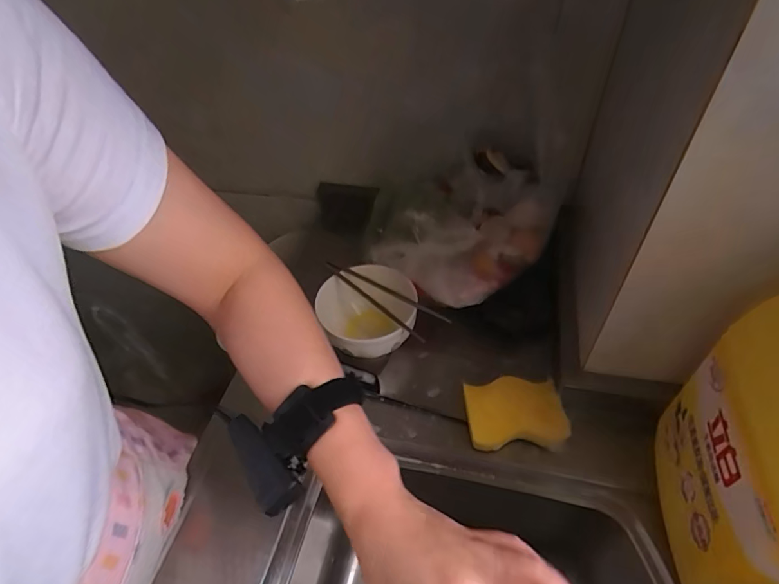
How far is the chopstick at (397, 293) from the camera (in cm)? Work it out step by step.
Endpoints: (329, 262), (451, 321)
Physical span ≈ 16.9 cm
Span in pixels = √((451 - 329)² + (321 - 262)²) = 136 px
Focal length ≈ 450 px
Distance = focal length · physical span / span in pixels = 450 · 16.9 / 136 = 55.9 cm
